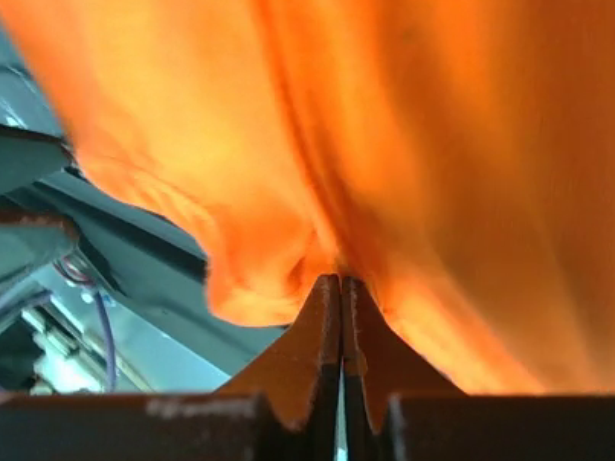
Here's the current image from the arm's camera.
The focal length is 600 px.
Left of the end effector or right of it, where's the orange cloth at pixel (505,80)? right
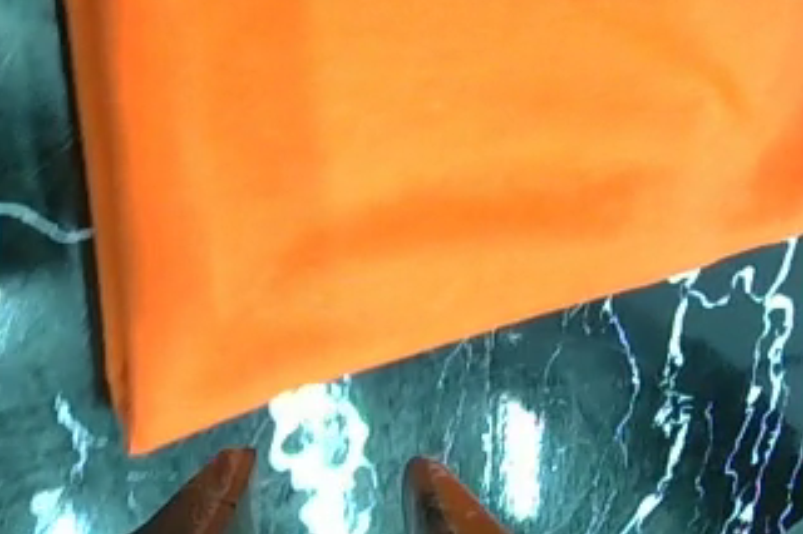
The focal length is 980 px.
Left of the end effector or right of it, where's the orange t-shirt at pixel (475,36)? right
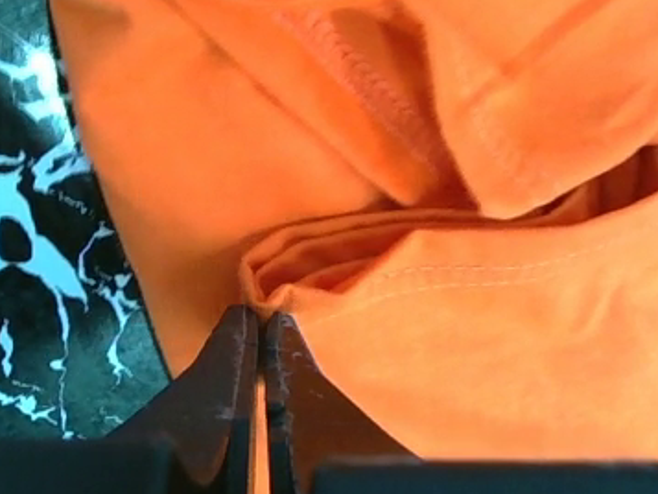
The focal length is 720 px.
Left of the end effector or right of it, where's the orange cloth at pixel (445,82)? right
